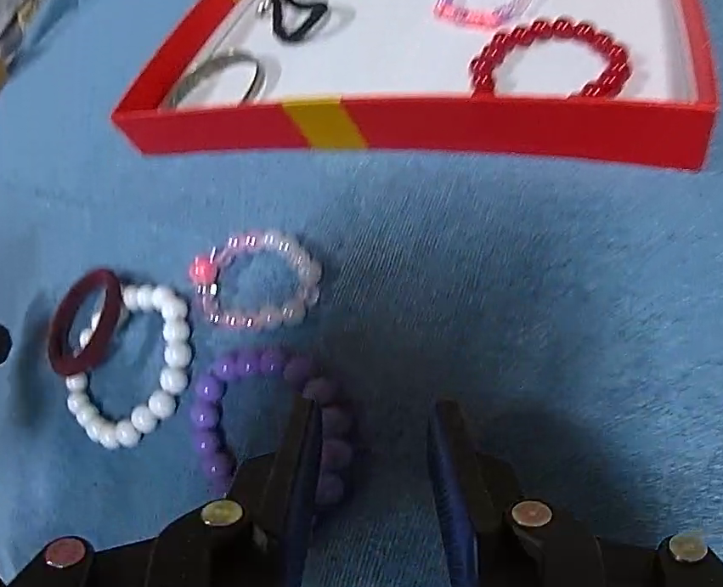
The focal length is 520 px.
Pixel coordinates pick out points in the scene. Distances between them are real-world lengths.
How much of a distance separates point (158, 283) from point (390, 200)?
9.9 cm

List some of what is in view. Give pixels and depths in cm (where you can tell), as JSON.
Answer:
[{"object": "purple bracelet", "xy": [222, 402]}, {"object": "red box", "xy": [443, 130], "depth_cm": 17.3}]

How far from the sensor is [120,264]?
0.216 metres

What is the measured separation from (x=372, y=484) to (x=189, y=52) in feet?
0.853

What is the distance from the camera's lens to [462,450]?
0.098m

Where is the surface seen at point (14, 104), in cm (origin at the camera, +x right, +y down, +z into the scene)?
(-34.1, -18.1, 40.3)

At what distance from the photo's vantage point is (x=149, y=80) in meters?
0.253

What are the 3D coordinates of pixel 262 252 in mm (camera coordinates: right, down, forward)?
(-37, -15, 189)

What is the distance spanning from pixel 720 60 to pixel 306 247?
190 millimetres

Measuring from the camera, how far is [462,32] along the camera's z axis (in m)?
0.211

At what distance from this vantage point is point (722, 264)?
0.422 feet

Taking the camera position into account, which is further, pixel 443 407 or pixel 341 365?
pixel 341 365

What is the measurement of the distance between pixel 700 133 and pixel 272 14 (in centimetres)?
23.5

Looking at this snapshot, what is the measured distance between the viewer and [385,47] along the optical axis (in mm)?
224

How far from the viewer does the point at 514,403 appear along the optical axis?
134mm

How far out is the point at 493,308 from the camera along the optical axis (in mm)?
149

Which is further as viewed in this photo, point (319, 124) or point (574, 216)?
point (319, 124)

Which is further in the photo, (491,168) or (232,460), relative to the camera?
(491,168)
